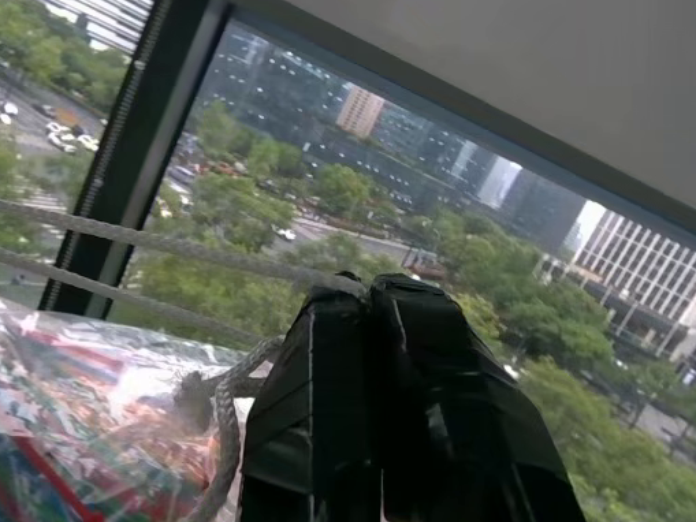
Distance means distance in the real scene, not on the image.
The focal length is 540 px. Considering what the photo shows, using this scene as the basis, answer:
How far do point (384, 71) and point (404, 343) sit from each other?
2.242 ft

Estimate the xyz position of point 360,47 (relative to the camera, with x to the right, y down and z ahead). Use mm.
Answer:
(16, -276, 689)

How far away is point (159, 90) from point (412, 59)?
32.7 centimetres

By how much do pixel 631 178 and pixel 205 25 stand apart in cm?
60.4

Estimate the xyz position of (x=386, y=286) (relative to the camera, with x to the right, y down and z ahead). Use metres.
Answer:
(0.006, 0.004, 0.086)

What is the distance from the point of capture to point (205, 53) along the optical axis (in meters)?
0.723

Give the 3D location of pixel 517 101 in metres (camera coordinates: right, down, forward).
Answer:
(0.218, -0.206, 0.704)

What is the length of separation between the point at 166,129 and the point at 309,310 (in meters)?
0.689

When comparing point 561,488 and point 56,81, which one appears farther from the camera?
point 56,81

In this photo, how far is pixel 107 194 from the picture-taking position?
696 millimetres

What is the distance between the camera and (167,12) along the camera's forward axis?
633 millimetres

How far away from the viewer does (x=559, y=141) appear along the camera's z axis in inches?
28.59

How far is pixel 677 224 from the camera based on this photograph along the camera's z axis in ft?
2.598

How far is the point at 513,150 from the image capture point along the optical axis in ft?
2.746

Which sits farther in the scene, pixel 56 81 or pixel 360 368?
pixel 56 81

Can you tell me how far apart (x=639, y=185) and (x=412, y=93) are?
33.2cm

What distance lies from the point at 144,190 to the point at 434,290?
68.6 cm

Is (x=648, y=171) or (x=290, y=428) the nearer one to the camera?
(x=290, y=428)

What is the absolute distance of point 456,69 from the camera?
689 mm

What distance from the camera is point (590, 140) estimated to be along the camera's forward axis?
2.371ft

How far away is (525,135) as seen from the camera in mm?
736
